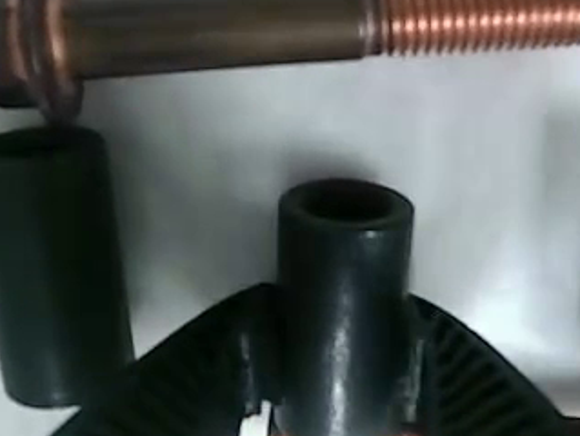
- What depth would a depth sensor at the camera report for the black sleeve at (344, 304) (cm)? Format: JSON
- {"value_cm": 11.6}
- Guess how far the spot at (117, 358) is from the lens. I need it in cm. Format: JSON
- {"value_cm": 12.9}
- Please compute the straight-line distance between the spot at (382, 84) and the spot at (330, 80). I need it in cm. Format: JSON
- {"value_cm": 0.8}
